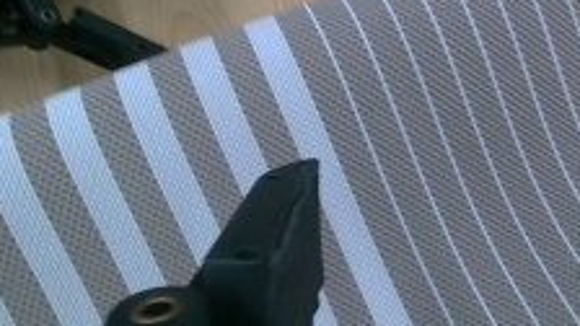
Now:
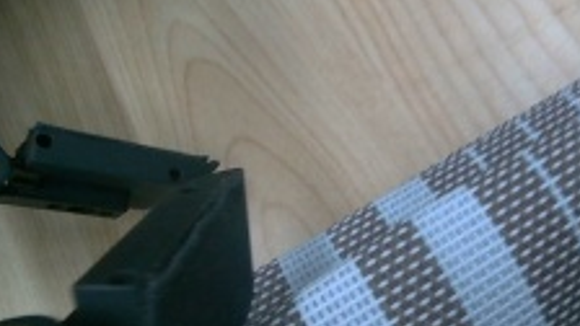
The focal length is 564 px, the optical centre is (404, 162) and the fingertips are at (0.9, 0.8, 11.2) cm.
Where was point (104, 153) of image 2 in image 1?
[107, 27]
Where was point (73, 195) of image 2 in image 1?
[88, 47]
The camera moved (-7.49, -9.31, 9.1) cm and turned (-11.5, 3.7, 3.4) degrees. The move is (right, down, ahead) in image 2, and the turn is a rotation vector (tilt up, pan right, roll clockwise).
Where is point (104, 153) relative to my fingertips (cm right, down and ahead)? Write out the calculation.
Same point in image 1: (107, 27)
Lens distortion: small
Without the rotation = (107, 27) rotated by (11.5, -3.7, -3.4) degrees = (23, -87)
Disparity in y = -87 - 153 = -240 px
Pixels from centre = -87 - 162 = -249 px
Depth = (focal length · move down - pixels from centre · move ahead) / disparity = (564 · (-9.31) - (-249) · 9.1) / (-240) = (-5250.84 - (-2265.9)) / (-240) = -2984.94 / (-240) = 12.4 cm
Right of the camera = (x - centre x) · depth / focal length = (104 - 404) · 12.4 / 564 = -6.6 cm
Down from the camera = (y - centre y) · depth / focal length = (153 - 162) · 12.4 / 564 = -0.2 cm
From the fingertips = (right, down, depth) - fingertips = (-6.6, -0.2, 12.4) - (0.9, 0.8, 11.2) = (-7.5, -1.0, 1.2) cm
Between the fingers? no
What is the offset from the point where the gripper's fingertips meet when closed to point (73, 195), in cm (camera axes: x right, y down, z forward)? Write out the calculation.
Same point in image 1: (88, 47)
Lens distortion: small
Without the rotation = (88, 47) rotated by (11.5, -3.7, -3.4) degrees = (6, -63)
Disparity in y = -63 - 195 = -258 px
Pixels from centre = -63 - 162 = -225 px
Depth = (focal length · move down - pixels from centre · move ahead) / disparity = (564 · (-9.31) - (-225) · 9.1) / (-258) = (-5250.84 - (-2047.5)) / (-258) = -3203.34 / (-258) = 12.4 cm
Right of the camera = (x - centre x) · depth / focal length = (73 - 404) · 12.4 / 564 = -7.3 cm
Down from the camera = (y - centre y) · depth / focal length = (195 - 162) · 12.4 / 564 = 0.7 cm
From the fingertips = (right, down, depth) - fingertips = (-7.3, 0.7, 12.4) - (0.9, 0.8, 11.2) = (-8.2, -0.1, 1.2) cm
Between the fingers? no
